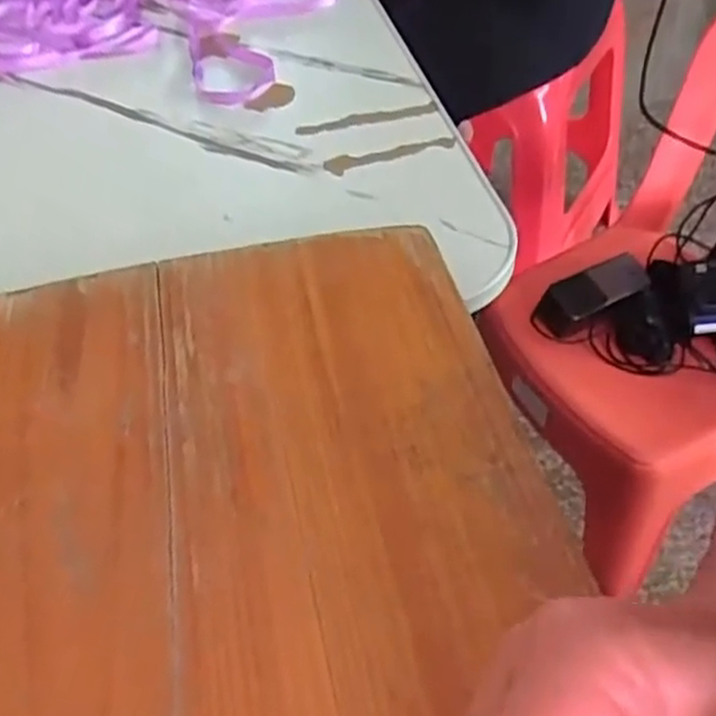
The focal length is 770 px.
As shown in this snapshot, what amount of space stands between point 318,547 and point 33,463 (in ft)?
0.408

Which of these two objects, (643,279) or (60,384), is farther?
(643,279)

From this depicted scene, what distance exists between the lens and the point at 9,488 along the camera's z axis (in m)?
0.302

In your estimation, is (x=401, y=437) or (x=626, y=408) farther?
(x=626, y=408)

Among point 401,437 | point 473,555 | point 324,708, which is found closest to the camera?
point 324,708

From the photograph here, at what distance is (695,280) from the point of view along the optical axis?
2.904 feet

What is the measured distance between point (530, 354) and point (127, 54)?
0.546m

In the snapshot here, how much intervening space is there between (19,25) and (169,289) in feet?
1.484

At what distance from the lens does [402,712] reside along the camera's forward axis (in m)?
0.244

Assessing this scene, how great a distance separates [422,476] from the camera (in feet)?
0.978

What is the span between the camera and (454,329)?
35.1 centimetres

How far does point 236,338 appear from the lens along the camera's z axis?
1.137 ft

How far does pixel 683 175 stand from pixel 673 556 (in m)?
0.510

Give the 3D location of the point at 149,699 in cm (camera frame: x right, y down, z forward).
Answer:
(-6.7, 10.9, 24.5)

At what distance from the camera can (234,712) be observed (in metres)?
0.244

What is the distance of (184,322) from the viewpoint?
0.357m

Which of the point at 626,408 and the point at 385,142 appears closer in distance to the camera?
the point at 385,142

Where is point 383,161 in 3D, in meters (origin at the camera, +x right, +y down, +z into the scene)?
(0.017, -0.131, 0.511)

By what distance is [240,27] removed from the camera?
2.134 feet

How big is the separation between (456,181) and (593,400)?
1.588 ft

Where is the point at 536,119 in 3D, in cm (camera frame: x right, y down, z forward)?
(26.5, -35.4, 114.2)

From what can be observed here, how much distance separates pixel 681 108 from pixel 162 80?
600 mm

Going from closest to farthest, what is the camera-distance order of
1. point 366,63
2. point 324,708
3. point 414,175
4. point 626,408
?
point 324,708 < point 414,175 < point 366,63 < point 626,408
